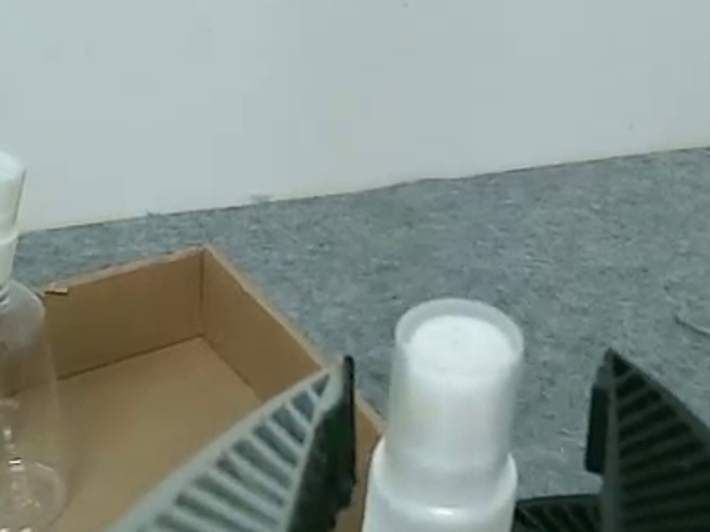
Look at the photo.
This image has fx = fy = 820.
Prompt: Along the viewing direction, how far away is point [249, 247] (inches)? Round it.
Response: Around 21 in.

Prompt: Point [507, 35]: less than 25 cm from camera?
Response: No.

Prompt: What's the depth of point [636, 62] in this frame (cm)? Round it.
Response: 65 cm.

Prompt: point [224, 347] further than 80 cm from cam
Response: No.

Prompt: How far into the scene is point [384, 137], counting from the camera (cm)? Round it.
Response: That's 61 cm.

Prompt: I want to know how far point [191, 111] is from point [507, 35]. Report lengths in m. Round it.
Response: About 0.24 m apart.

